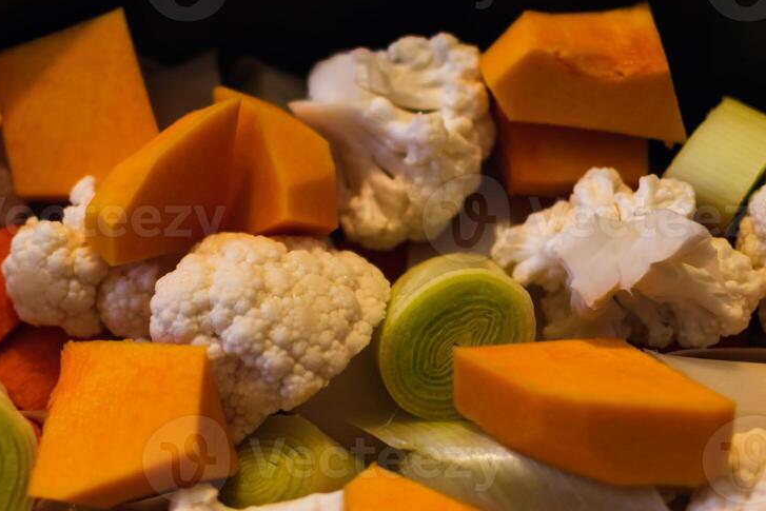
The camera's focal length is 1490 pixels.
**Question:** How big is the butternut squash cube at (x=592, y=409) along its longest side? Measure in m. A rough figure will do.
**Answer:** 0.05 m.

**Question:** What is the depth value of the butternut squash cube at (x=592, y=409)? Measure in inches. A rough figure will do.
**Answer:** 11 in.

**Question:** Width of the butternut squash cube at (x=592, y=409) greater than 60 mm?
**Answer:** No.

